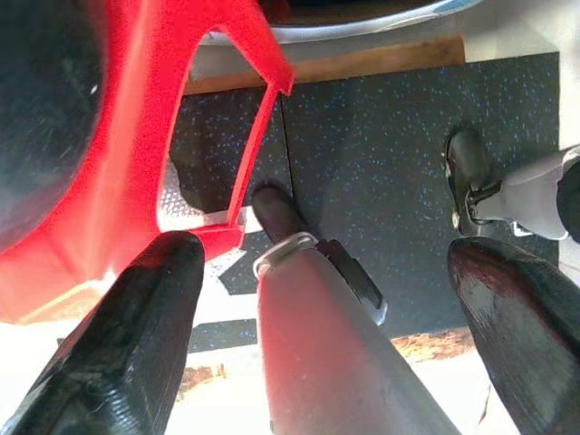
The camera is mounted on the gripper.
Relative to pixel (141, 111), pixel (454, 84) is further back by 416 millimeters.
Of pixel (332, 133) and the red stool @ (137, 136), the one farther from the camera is pixel (332, 133).
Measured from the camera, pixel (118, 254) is 239 millimeters away.
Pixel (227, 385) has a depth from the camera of 764 millimeters.
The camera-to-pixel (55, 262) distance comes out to 212 millimeters.
